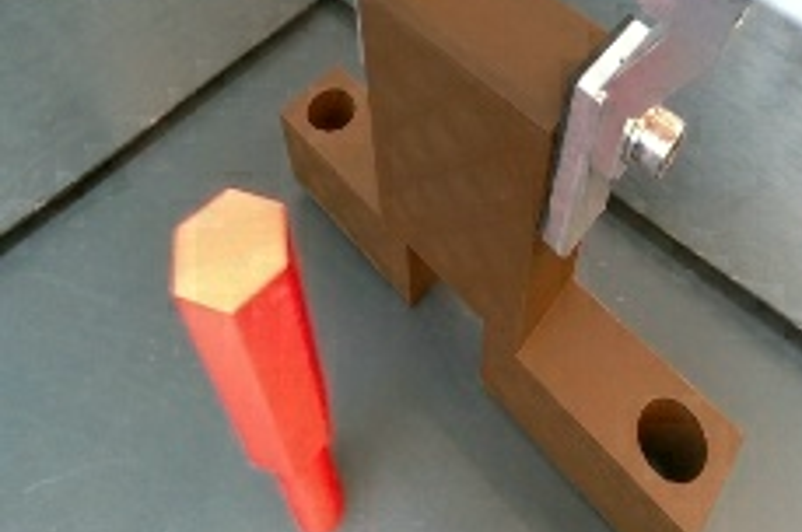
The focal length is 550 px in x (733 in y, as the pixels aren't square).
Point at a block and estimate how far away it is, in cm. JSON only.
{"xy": [239, 295], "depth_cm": 9.6}
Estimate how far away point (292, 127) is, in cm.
23.9
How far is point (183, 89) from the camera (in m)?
0.266
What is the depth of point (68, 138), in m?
0.237
